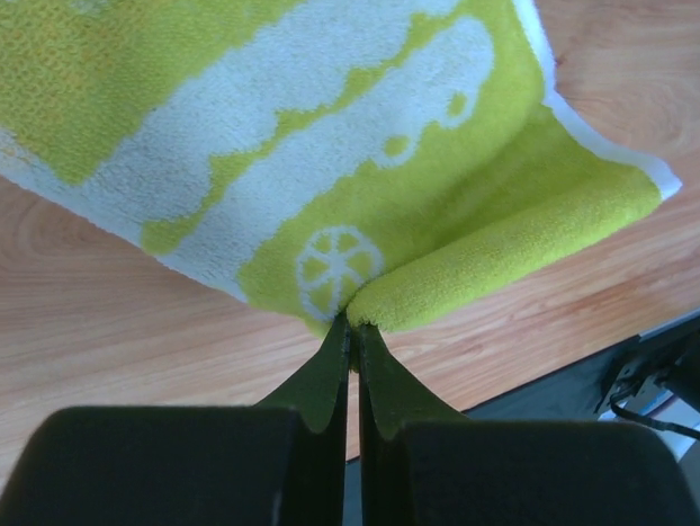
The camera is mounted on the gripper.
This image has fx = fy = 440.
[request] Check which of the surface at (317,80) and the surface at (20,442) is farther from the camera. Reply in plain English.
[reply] The surface at (20,442) is the more distant one.
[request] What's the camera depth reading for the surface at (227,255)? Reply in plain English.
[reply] Around 12.4 cm.
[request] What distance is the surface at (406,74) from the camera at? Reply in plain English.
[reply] Around 12.3 cm.
